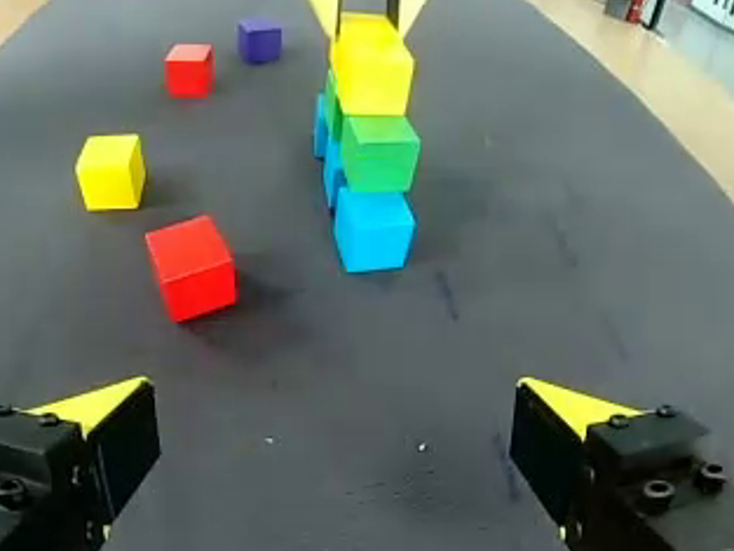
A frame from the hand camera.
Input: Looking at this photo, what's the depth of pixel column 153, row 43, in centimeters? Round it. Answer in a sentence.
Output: Measured from the camera, pixel column 153, row 43 is 39 cm away.
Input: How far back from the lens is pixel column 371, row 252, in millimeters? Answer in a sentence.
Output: The depth of pixel column 371, row 252 is 233 mm.
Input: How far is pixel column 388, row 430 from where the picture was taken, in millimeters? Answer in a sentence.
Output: In this image, the depth of pixel column 388, row 430 is roughly 187 mm.
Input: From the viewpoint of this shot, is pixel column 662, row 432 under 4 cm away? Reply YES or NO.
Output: NO
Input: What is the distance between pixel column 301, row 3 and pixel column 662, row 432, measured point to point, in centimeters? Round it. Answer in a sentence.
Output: The distance separating pixel column 301, row 3 and pixel column 662, row 432 is roughly 55 cm.
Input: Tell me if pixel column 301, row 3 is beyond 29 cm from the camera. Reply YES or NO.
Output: YES
